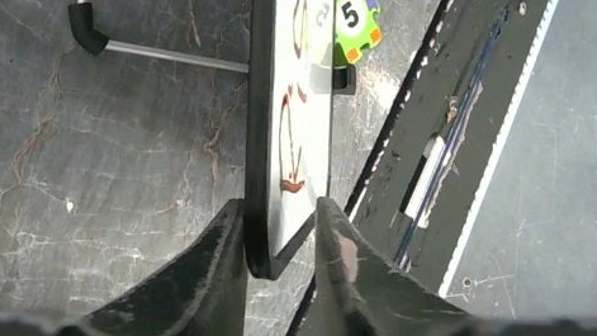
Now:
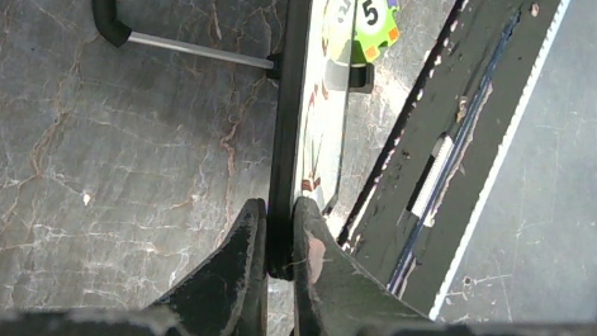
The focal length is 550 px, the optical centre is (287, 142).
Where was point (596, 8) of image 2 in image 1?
[587, 4]
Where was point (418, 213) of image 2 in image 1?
[412, 214]
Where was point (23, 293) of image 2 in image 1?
[8, 301]
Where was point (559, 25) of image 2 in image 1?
[549, 23]
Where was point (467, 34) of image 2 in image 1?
[453, 35]
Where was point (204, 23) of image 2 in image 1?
[183, 31]
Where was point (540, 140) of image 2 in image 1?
[536, 138]
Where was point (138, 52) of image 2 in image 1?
[117, 61]
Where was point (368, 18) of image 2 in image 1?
[348, 20]
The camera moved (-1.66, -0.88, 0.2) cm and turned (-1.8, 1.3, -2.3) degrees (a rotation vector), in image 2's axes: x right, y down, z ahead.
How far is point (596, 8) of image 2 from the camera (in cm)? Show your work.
Match in image 1: (587, 4)
Lens distortion: small
With the camera's turn undone = (587, 4) rotated by (1.8, -1.3, 2.3) degrees = (579, -1)
Parallax in x = 579 − 596 = -17 px
Pixels from centre = 579 − 287 = 292 px
Depth = (focal length × move right − pixels from centre × move ahead) / parallax = (550 × (-1.66) − 292 × 0.2) / (-17) = (-913 − 58.4) / (-17) = -971.4 / (-17) = 57.1 cm
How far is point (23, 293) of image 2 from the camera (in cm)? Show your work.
Match in image 1: (8, 301)
Lens distortion: small
With the camera's turn undone = (8, 301) rotated by (1.8, -1.3, 2.3) degrees = (-11, 273)
Parallax in x = -11 − 23 = -34 px
Pixels from centre = -11 − 287 = -298 px
Depth = (focal length × move right − pixels from centre × move ahead) / parallax = (550 × (-1.66) − (-298) × 0.2) / (-34) = (-913 − (-59.6)) / (-34) = -853.4 / (-34) = 25.1 cm
